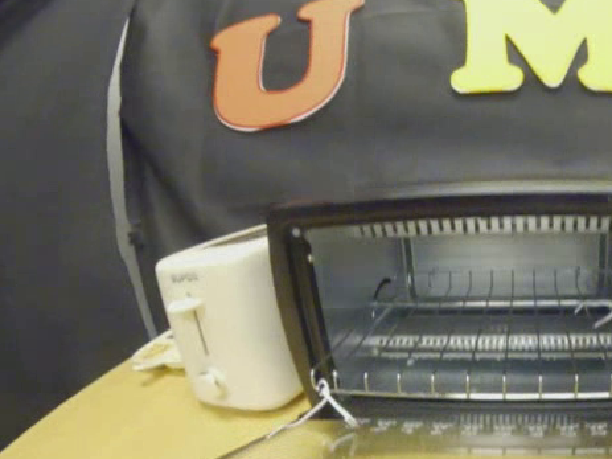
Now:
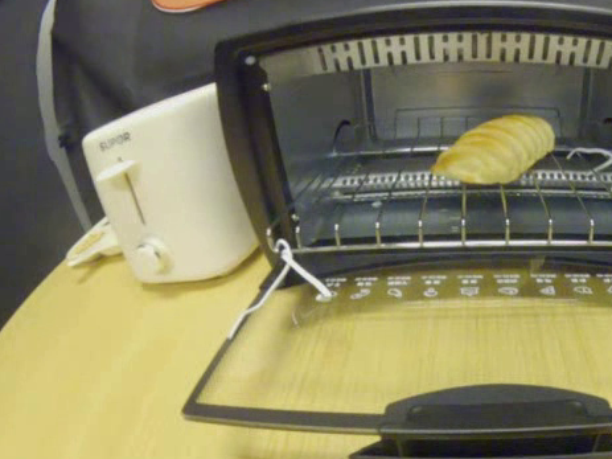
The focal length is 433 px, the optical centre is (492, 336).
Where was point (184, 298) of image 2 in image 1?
[236, 421]
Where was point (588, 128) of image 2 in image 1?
[604, 278]
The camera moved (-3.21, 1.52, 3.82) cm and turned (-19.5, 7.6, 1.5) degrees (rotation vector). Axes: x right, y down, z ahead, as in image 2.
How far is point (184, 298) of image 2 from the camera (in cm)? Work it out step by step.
In image 1: (236, 421)
Lens distortion: too large to triangulate
Depth ~ 26.4 cm
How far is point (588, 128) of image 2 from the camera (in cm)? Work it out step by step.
In image 1: (604, 278)
Lens distortion: too large to triangulate
Depth ~ 34.3 cm
